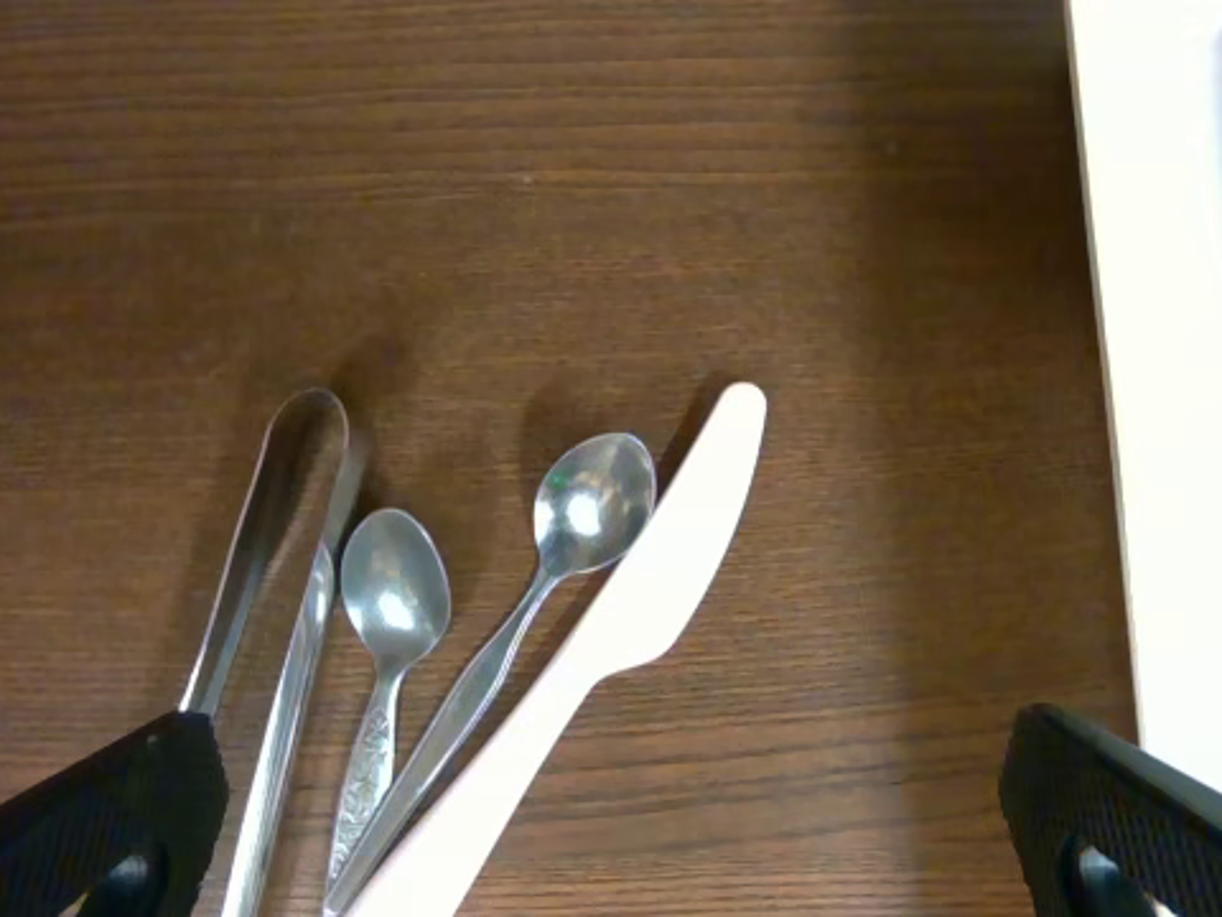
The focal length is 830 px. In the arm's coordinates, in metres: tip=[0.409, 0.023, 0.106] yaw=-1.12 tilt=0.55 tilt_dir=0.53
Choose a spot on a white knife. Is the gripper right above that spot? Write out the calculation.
White knife: pixel (635, 620)
Where the gripper would land: (634, 638)
Offset right in the image ≈ 0.000 m
Offset up in the image ≈ 0.004 m
Image right, in the arm's axes = (cos(yaw), sin(yaw)) = (cos(-1.12), sin(-1.12)) = (0.436, -0.900)
Image up, in the arm's axes = (-sin(yaw), cos(yaw)) = (0.900, 0.436)
Move = offset right × image right + offset up × image up = 0.000 × (0.436, -0.900) + 0.004 × (0.900, 0.436) = (0.004, 0.002) m
New position = tip + move = (0.409, 0.023) + (0.004, 0.002) = (0.413, 0.025) m
Distance to move = √(0.004² + 0.002²) = 0.004 m
Lined up (within 0.02 m)? 0.004 < 0.02, so yes
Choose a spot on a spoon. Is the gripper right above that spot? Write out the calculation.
Spoon: pixel (596, 495)
Where the gripper would land: (634, 638)
Offset right in the image ≈ -0.009 m
Offset up in the image ≈ 0.035 m
Image right, in the arm's axes = (cos(yaw), sin(yaw)) = (cos(-1.12), sin(-1.12)) = (0.436, -0.900)
Image up, in the arm's axes = (-sin(yaw), cos(yaw)) = (0.900, 0.436)
Move = offset right × image right + offset up × image up = -0.009 × (0.436, -0.900) + 0.035 × (0.900, 0.436) = (0.028, 0.023) m
New position = tip + move = (0.409, 0.023) + (0.028, 0.023) = (0.437, 0.046) m
Distance to move = √(0.028² + 0.023²) = 0.036 m
Lined up (within 0.02 m)? 0.036 ≥ 0.02, so no
